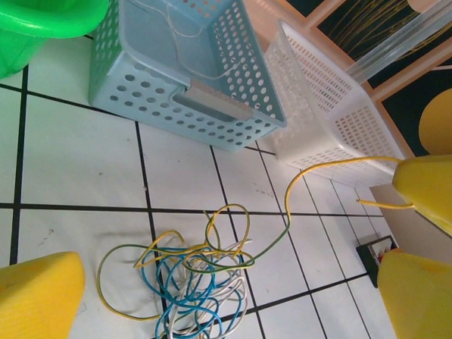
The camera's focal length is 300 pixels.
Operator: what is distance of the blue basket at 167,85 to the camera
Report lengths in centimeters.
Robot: 26.2
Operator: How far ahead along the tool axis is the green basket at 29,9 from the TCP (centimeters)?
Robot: 10.9
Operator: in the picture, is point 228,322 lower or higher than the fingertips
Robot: lower
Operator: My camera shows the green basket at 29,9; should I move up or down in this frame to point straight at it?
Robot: up
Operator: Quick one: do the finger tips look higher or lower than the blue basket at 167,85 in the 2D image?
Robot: lower
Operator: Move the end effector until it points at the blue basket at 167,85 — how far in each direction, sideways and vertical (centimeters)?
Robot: left: 5.3, up: 1.3
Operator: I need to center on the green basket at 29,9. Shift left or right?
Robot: left
